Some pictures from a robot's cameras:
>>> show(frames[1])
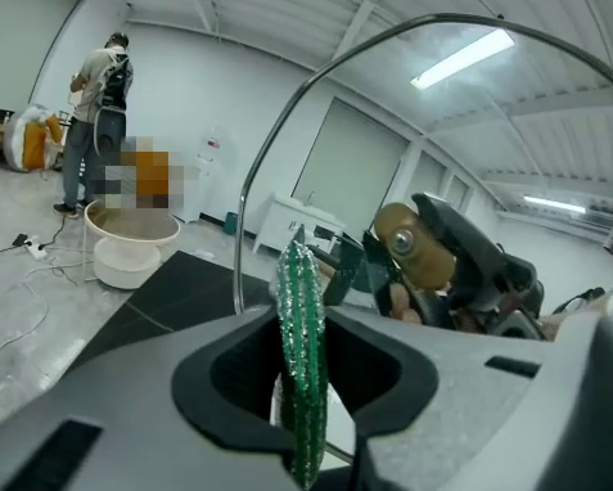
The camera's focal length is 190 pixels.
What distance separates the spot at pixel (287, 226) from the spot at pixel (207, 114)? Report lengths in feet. around 6.6 feet
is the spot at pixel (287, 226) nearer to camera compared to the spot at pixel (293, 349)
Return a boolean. false
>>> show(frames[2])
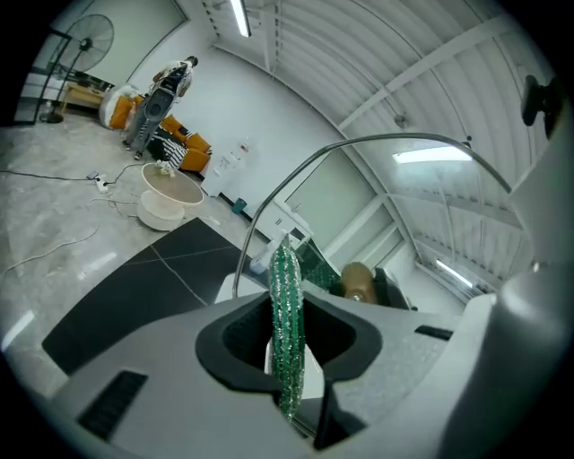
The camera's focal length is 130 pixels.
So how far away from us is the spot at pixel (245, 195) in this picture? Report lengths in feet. around 9.0 feet
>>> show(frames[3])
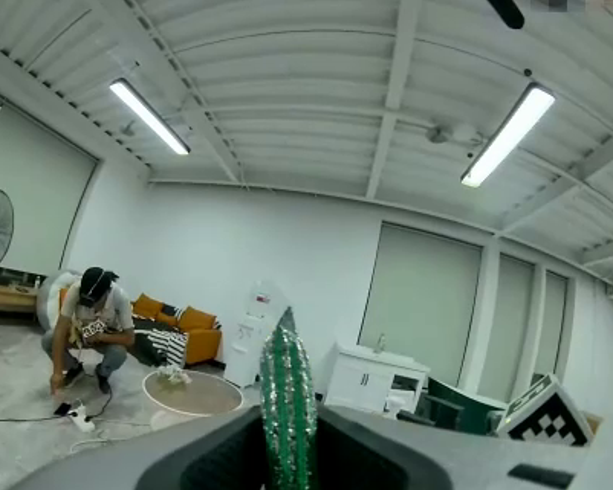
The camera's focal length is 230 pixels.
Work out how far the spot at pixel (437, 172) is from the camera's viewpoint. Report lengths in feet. around 8.2 feet
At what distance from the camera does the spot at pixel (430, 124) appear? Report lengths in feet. around 6.0 feet
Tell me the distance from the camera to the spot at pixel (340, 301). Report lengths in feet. around 9.5 feet
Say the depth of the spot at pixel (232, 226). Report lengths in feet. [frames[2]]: around 7.2 feet
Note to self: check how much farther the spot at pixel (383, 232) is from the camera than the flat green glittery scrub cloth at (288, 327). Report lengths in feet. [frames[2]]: around 10.5 feet
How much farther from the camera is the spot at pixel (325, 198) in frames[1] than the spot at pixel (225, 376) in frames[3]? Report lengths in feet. 2.1 feet
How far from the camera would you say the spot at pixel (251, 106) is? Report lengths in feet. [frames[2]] around 7.2 feet
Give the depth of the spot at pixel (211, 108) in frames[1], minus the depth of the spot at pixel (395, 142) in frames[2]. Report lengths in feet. 1.7 feet
